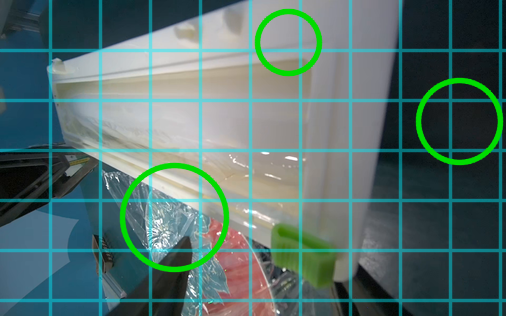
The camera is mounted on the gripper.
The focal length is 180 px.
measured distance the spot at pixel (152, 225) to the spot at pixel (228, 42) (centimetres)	28
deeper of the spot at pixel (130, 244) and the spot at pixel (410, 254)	spot at pixel (130, 244)
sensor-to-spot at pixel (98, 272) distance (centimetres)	66
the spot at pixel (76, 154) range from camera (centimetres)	19
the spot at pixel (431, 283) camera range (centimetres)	11
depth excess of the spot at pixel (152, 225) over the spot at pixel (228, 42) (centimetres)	20
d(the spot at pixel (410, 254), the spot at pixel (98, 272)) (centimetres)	93
